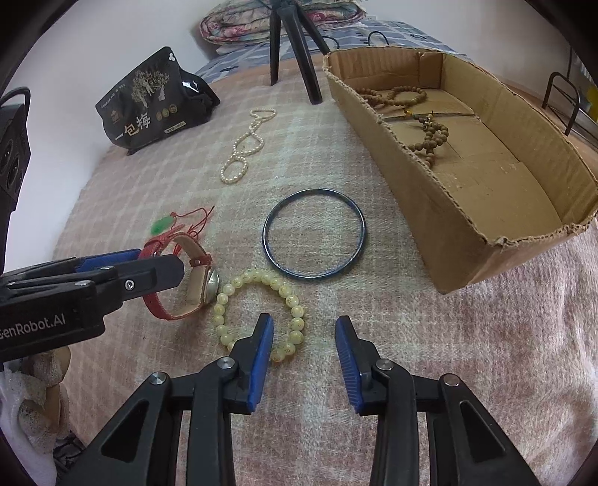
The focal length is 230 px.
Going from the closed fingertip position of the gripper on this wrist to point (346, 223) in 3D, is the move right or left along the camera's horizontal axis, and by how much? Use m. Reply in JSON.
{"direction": "right", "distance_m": 0.029}

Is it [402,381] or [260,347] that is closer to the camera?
[402,381]

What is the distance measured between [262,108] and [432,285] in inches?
11.30

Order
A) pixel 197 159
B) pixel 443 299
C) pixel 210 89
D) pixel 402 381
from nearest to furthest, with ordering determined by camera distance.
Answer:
pixel 402 381 < pixel 443 299 < pixel 197 159 < pixel 210 89

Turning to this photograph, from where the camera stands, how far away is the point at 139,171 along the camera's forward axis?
0.911 ft

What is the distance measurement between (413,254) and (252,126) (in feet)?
0.741

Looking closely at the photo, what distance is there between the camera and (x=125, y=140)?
0.304 metres

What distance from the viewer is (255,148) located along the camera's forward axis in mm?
214

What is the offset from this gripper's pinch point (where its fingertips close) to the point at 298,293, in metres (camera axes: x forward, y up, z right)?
(0.008, 0.016, -0.003)

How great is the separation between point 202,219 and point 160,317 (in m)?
0.097

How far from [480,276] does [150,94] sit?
449mm

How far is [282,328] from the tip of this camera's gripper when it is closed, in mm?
12

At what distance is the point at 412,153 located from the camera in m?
0.082

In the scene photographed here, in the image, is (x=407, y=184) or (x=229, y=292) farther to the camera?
(x=229, y=292)

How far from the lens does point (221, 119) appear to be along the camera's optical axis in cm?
27.3

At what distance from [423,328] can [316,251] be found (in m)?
0.080

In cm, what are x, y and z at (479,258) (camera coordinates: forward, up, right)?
(6.7, 0.1, 6.7)

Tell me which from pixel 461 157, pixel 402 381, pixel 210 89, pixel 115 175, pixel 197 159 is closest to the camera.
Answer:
pixel 402 381

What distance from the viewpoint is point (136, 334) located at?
15.3 centimetres

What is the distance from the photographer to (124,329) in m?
0.159

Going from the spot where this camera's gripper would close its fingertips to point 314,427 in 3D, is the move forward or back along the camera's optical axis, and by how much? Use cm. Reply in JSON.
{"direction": "back", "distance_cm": 2.8}

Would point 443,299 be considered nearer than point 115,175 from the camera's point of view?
Yes

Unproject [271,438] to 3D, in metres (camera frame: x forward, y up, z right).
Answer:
(0.103, -0.103, -0.017)

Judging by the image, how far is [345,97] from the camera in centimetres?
14.1

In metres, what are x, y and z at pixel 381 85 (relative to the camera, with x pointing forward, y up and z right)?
(0.207, 0.213, 0.098)

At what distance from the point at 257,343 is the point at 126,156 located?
1.638 feet

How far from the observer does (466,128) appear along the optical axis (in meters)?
0.159
